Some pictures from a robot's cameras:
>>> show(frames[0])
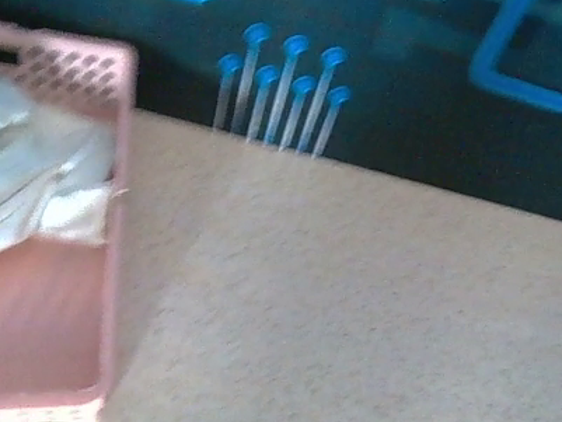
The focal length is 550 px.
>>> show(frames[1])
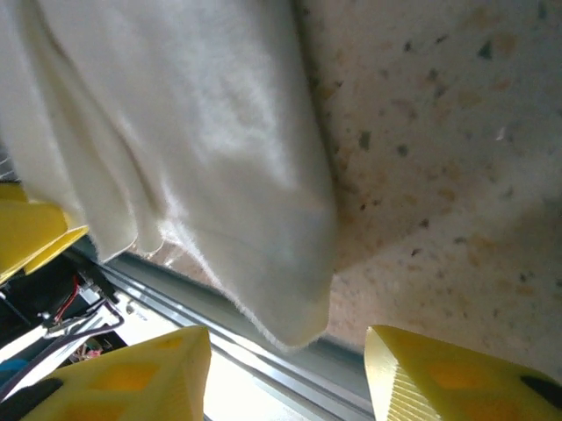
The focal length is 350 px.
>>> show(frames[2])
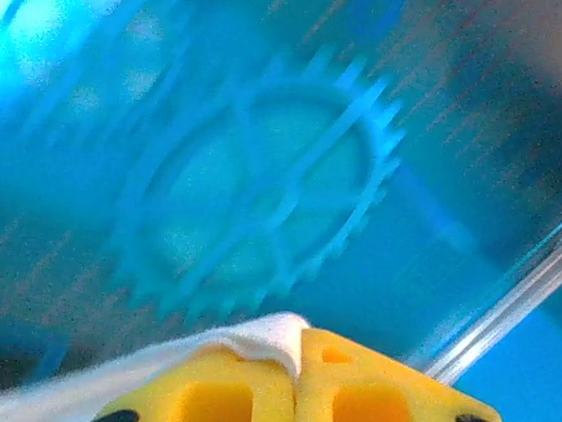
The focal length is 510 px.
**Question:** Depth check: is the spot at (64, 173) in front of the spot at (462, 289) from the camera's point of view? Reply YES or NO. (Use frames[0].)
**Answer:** YES

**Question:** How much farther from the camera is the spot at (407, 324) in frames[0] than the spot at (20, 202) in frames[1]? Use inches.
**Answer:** 13.3 inches

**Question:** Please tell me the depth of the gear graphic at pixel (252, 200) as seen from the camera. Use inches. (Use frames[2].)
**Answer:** approximately 17.2 inches

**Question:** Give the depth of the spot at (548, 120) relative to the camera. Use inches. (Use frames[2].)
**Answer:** approximately 22.8 inches

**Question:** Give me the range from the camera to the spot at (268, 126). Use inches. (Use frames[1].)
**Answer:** approximately 2.8 inches

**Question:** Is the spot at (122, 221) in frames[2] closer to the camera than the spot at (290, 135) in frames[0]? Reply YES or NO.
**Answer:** YES

